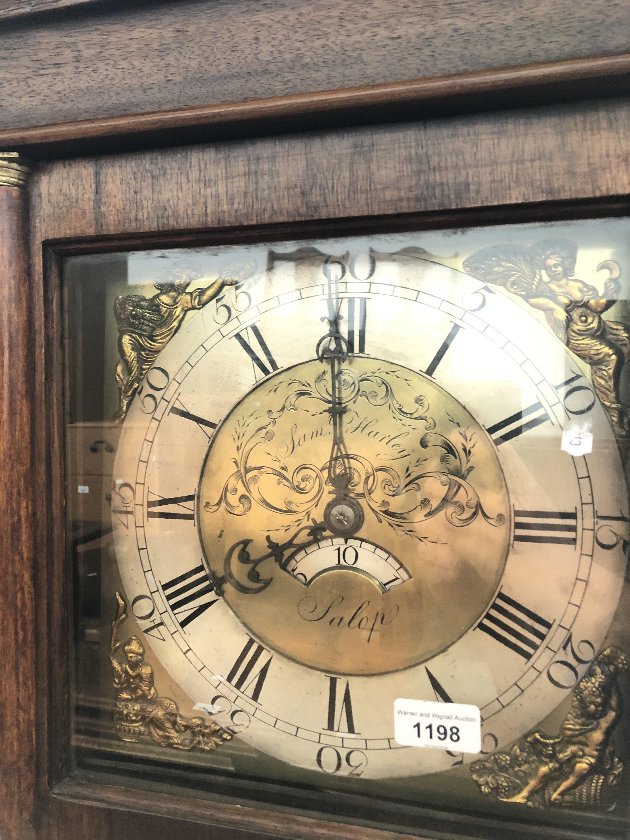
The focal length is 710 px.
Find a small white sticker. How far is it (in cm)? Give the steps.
Position in the image: (438, 725)
Edges: (394, 718), (480, 731)
Span in the image = √((480 - 394)² + (731 - 718)²) = 87 px
Real span ≈ 4.6 cm
Depth = focal length · real span / span in the image = 710 · 4.6 / 87 = 37.5 cm
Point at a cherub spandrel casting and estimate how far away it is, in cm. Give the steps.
Position in the image: (155, 323)
Edges: (115, 419), (197, 266)
Span in the image = √((197 - 115)² + (419 - 266)²) = 174 px
Real span ≈ 10.1 cm
Depth = focal length · real span / span in the image = 710 · 10.1 / 174 = 41.2 cm
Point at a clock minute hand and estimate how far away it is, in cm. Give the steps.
Position in the image: (339, 457)
Edges: (329, 280), (344, 535)
Span in the image = √((344 - 329)² + (535 - 280)²) = 255 px
Real span ≈ 13.8 cm
Depth = focal length · real span / span in the image = 710 · 13.8 / 255 = 38.4 cm
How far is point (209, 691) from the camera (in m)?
0.400
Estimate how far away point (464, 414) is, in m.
0.369
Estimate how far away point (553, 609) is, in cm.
35.7
